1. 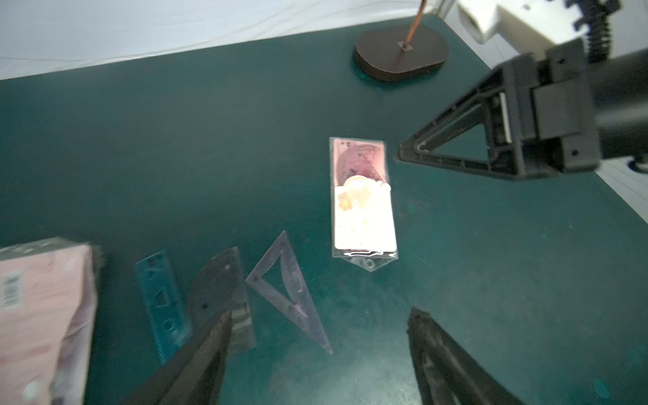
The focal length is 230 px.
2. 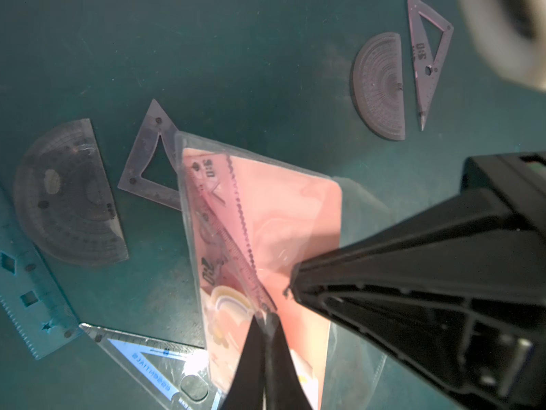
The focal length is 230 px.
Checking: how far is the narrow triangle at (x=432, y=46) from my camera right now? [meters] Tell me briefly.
Maybe 0.241 meters.
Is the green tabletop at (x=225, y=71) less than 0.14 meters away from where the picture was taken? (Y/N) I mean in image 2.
N.
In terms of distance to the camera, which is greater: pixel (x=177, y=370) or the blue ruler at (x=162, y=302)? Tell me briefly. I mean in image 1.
The blue ruler at (x=162, y=302) is further away.
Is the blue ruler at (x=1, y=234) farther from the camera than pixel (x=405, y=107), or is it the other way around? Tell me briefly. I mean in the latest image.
Pixel (x=405, y=107), it's more distant.
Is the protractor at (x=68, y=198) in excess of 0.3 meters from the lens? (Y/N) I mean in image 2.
N.
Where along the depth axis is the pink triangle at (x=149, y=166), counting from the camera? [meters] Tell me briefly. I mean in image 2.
Roughly 0.166 meters from the viewpoint.
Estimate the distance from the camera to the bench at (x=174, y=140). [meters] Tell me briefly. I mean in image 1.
I'd estimate 0.301 meters.
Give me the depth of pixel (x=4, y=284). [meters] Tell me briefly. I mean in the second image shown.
Somewhere near 0.143 meters.
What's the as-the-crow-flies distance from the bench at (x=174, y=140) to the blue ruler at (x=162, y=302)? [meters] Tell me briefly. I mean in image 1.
Around 0.189 meters.
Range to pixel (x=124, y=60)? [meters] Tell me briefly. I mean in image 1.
The camera is 0.341 meters from pixel (x=124, y=60).
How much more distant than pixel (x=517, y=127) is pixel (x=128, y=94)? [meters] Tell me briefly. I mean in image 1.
It's 0.190 meters deeper.
